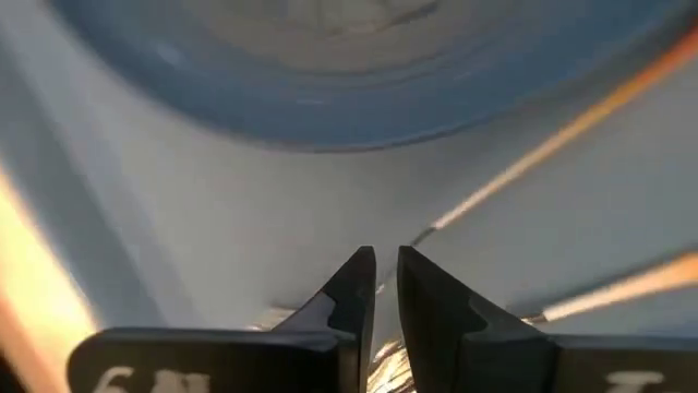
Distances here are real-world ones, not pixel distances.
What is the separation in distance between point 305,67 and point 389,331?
0.355 ft

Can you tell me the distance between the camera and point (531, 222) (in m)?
0.123

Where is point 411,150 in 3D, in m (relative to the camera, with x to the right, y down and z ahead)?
(0.021, -0.018, 0.128)

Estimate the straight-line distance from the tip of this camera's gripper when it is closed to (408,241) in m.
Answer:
0.030

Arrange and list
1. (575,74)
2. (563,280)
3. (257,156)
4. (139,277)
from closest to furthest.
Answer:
(575,74) < (563,280) < (257,156) < (139,277)

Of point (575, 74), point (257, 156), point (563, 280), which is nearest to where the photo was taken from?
point (575, 74)

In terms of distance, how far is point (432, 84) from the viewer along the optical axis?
0.115 m

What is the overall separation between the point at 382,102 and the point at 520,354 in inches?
3.76

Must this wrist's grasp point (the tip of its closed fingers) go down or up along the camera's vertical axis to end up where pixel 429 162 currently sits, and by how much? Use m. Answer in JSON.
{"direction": "up", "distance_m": 0.033}

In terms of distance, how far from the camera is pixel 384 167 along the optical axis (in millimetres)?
132

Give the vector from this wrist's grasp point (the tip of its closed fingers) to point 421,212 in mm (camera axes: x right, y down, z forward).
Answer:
(16, -15, 23)

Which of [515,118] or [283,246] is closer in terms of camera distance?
[515,118]

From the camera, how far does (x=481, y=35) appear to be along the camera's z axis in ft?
0.360

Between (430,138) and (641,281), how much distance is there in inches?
3.40

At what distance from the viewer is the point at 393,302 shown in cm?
14.4

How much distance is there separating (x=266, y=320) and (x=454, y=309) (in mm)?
119

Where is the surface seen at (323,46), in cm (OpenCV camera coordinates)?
(-1.0, -5.4, 12.3)

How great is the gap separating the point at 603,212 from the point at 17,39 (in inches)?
10.03

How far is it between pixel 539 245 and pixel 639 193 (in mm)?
34

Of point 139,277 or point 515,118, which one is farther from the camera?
point 139,277

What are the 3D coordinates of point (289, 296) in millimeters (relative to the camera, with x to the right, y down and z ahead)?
(-28, 43, 157)

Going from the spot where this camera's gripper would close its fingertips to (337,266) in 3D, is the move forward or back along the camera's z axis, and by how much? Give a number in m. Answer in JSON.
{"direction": "forward", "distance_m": 0.038}

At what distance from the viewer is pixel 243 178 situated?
0.149m

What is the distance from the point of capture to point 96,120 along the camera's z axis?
0.163 meters

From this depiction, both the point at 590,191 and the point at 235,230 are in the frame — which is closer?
the point at 590,191

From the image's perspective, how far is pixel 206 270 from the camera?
6.54 inches

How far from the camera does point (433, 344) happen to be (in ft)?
0.233
